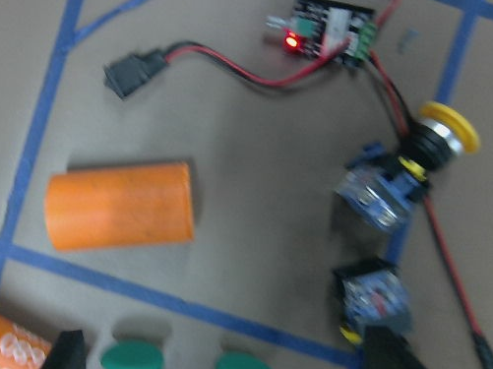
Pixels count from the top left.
To centre the green-capped button at pixel column 135, row 360 in the shot, which way should the camera pan, left or right?
(A) right (B) left
-> (B) left
If the screen darkens row by row starting at the bottom, which of the black connector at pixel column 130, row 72 or the green-capped button at pixel column 135, row 360 goes dark first?
(A) the black connector (B) the green-capped button
-> (B) the green-capped button
If you stood beside the camera facing the same way as the lens, which side is the black connector on, right or left?
(A) left (B) right
-> (A) left
